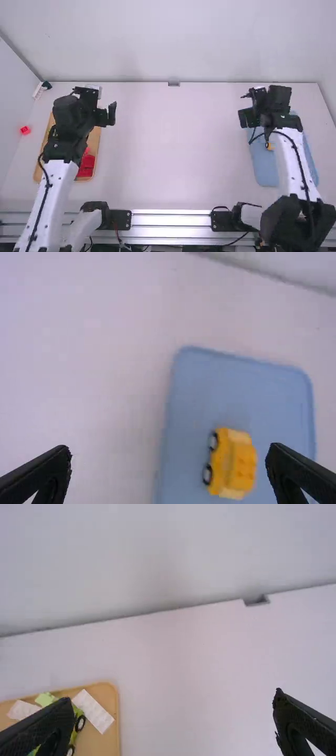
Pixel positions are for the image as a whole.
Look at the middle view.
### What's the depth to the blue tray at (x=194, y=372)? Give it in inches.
I'd say 14 in.

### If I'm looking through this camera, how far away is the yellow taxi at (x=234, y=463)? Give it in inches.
The yellow taxi at (x=234, y=463) sits about 11 in away.

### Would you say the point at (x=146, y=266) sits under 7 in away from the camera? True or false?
False

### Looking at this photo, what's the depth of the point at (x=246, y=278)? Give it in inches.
17 in, roughly.

